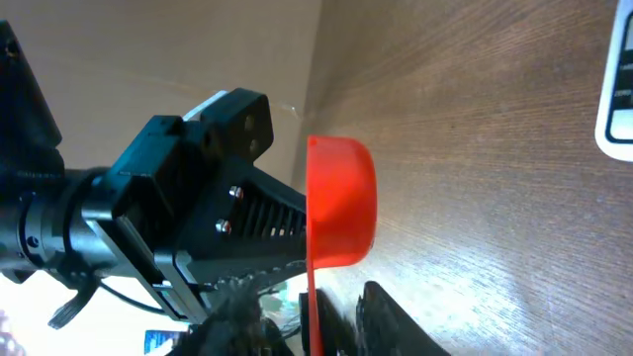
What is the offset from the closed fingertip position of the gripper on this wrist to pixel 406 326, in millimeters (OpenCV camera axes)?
(19, -4, -30)

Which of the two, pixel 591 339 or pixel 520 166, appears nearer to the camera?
pixel 591 339

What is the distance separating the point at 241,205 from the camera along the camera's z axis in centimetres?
15.6

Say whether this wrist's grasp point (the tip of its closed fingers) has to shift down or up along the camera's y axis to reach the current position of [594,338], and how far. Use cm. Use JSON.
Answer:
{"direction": "down", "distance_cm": 4.0}

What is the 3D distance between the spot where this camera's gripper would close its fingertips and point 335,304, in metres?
0.383

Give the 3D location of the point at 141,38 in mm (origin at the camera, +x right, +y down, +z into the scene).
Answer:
(-404, -328, 750)

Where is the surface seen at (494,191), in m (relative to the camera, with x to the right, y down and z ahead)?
(0.123, 0.009, 0.217)

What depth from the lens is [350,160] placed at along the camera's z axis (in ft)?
0.413

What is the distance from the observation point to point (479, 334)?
0.690 ft

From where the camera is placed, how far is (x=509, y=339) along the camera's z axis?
0.620 feet

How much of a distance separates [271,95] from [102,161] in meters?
0.438

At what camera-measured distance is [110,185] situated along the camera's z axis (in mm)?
125

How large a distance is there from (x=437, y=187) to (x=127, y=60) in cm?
77.4

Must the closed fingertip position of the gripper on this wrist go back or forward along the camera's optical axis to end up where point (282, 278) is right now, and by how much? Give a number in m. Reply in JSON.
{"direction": "forward", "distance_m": 0.055}

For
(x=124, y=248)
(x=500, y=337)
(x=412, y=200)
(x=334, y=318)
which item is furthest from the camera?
(x=334, y=318)

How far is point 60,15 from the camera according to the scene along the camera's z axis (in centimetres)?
70.8

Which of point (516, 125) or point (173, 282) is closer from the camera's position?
point (173, 282)

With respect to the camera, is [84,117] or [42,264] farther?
[84,117]

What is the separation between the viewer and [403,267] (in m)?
0.307

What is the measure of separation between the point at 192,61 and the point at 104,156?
308mm

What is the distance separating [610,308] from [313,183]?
14.9cm

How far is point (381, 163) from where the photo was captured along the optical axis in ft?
1.259

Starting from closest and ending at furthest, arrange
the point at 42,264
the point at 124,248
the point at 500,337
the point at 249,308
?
the point at 249,308 → the point at 124,248 → the point at 42,264 → the point at 500,337

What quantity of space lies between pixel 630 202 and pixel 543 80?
8.7 centimetres

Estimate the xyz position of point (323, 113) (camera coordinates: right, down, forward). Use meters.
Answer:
(0.021, -0.133, 0.665)

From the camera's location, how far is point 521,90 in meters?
0.208

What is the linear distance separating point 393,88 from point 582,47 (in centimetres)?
21.7
